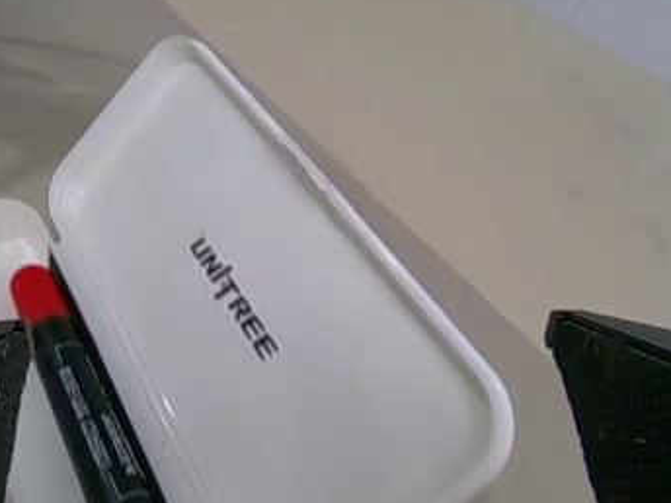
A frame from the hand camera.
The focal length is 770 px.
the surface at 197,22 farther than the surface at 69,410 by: 33 cm
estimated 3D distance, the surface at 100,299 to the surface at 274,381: 9 cm
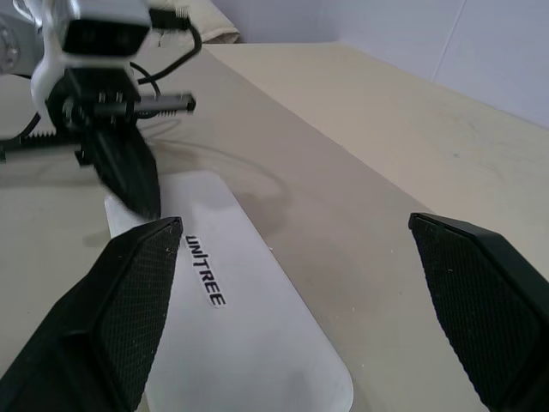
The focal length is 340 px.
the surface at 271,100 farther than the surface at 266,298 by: 31 cm
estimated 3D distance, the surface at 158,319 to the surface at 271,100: 48 cm
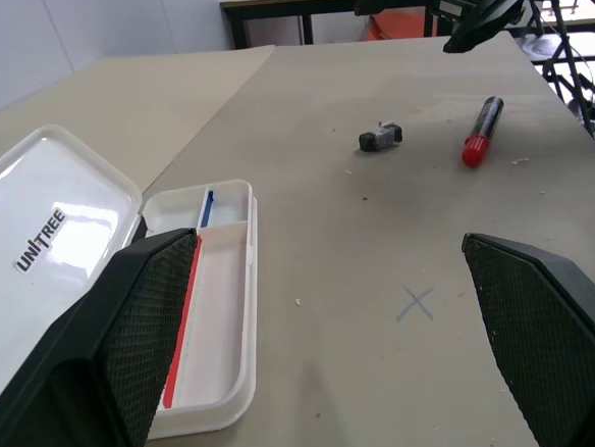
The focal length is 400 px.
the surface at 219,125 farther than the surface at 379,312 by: 27 cm
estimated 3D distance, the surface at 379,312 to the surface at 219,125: 35 cm
